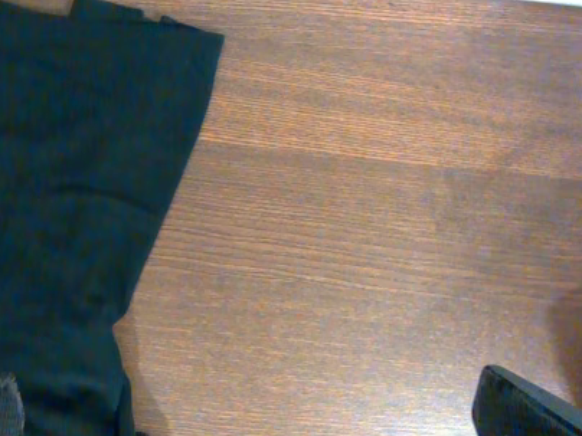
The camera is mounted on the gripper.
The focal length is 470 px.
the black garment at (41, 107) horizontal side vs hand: left
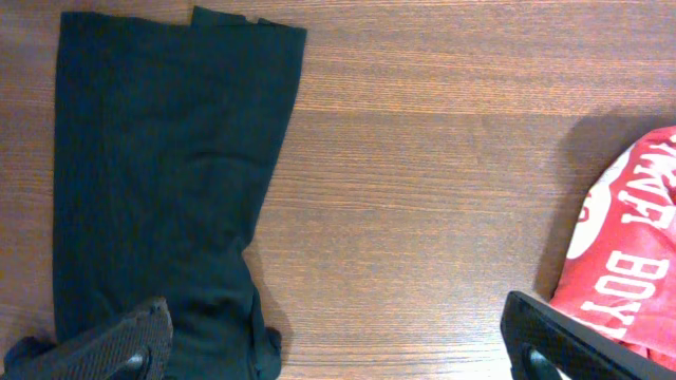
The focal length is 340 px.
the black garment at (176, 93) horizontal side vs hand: left
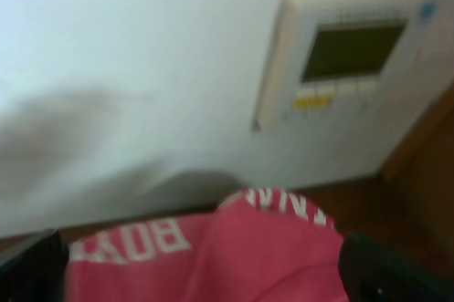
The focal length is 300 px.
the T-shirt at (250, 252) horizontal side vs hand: right
